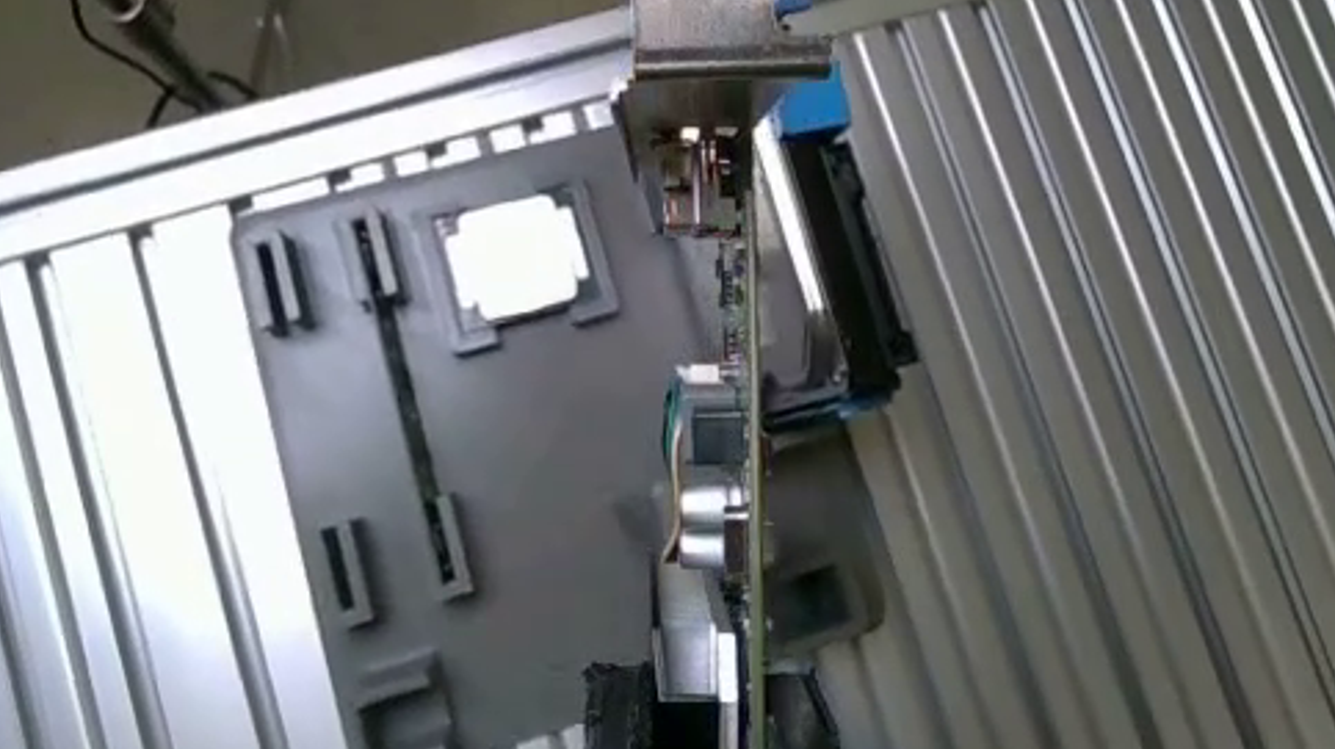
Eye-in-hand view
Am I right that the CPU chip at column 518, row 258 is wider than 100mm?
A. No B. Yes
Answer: A
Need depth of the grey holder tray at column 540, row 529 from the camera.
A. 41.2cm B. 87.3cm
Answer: A
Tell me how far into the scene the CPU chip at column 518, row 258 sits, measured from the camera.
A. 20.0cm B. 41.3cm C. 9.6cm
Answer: B
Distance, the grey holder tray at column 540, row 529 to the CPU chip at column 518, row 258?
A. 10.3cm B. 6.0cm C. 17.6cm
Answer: A
